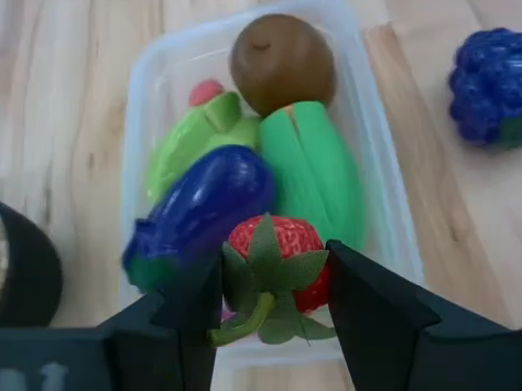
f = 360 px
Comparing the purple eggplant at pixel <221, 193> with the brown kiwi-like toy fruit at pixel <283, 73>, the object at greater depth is the brown kiwi-like toy fruit.
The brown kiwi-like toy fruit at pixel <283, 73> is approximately 1.9 inches in width.
